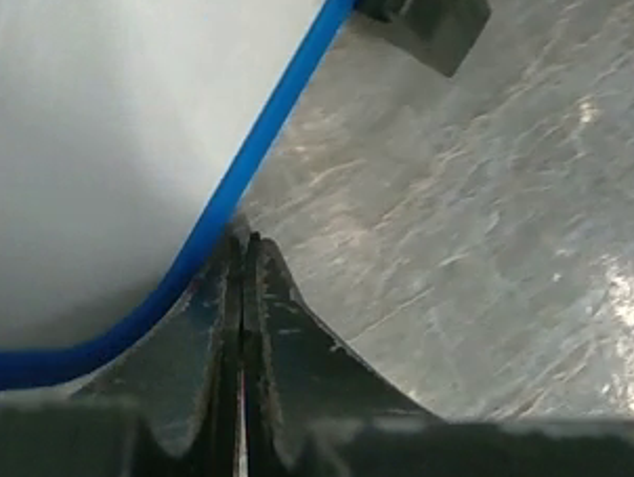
Which has more distance from the camera: the spot at pixel (446, 261) or the spot at pixel (19, 85)?
=> The spot at pixel (446, 261)
Camera-to-spot at pixel (202, 139) range?
=> 14.7 cm
What's the spatial distance between the spot at pixel (43, 70) and the spot at pixel (378, 26)?
=> 6.0 cm
Between the spot at pixel (389, 270) and the spot at pixel (19, 85), what's the distance?
=> 7.9 cm
